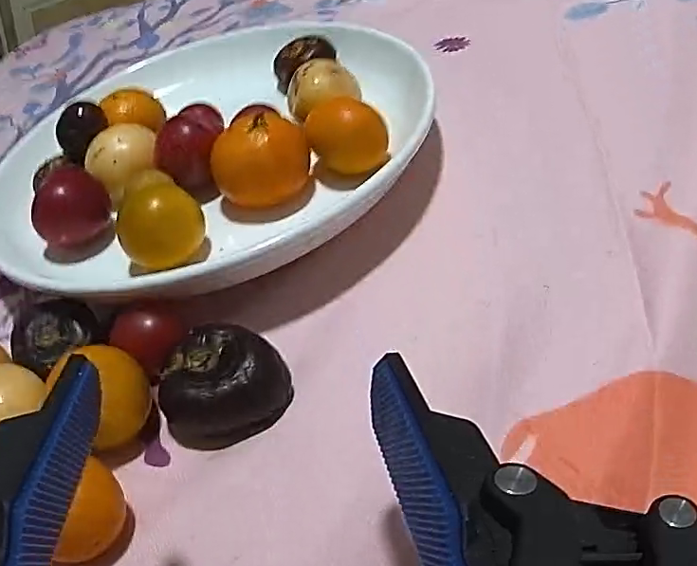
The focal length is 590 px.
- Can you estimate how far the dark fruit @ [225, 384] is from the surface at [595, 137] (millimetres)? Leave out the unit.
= 212
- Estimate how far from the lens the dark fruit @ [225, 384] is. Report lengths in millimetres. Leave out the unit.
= 184
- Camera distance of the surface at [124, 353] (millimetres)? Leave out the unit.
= 191
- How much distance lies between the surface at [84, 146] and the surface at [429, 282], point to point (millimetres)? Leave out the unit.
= 200
